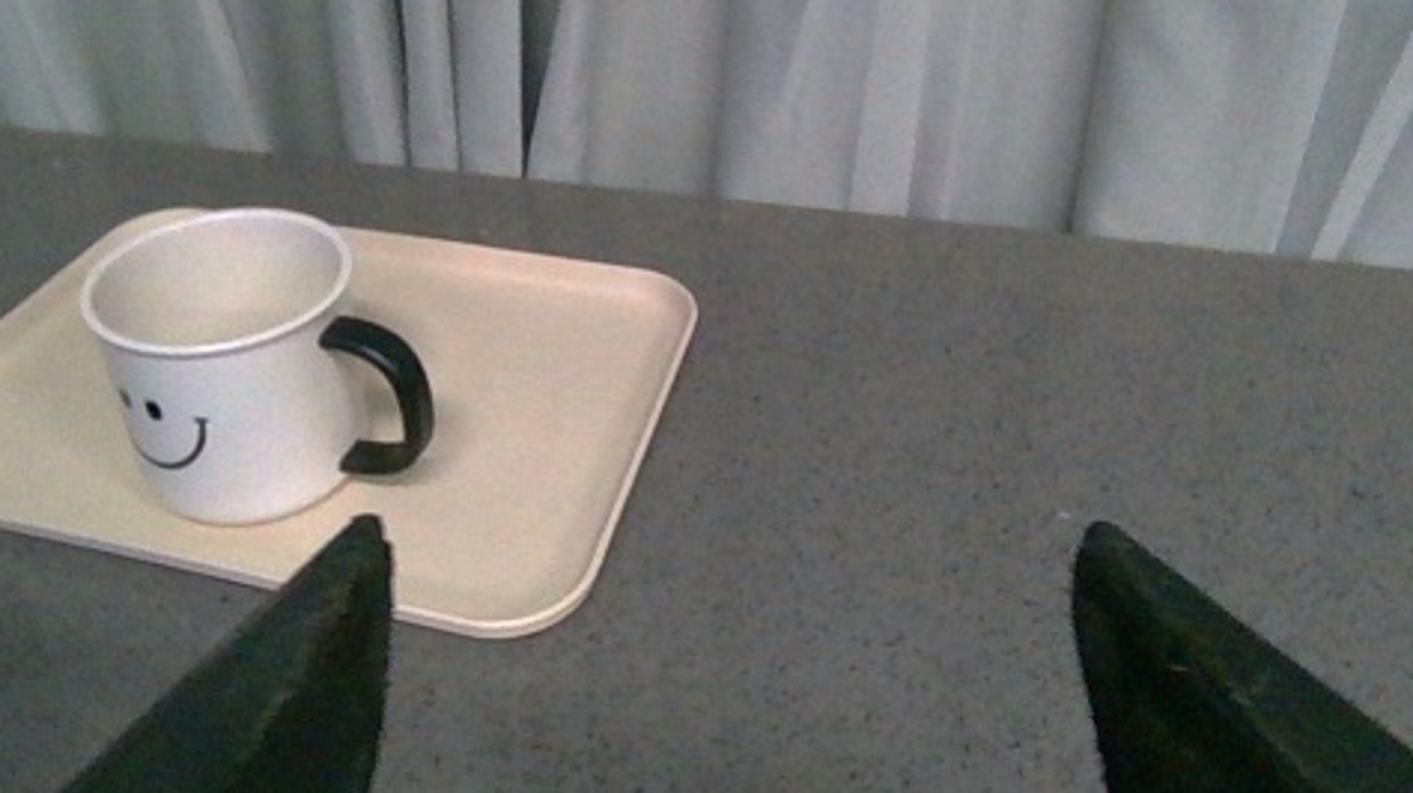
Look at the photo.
Planning a pinch grasp on the mug: how wide is it? A rough figure will do. -> 3 inches.
Quick one: depth of the mug? A rough figure will do. -> 15 inches.
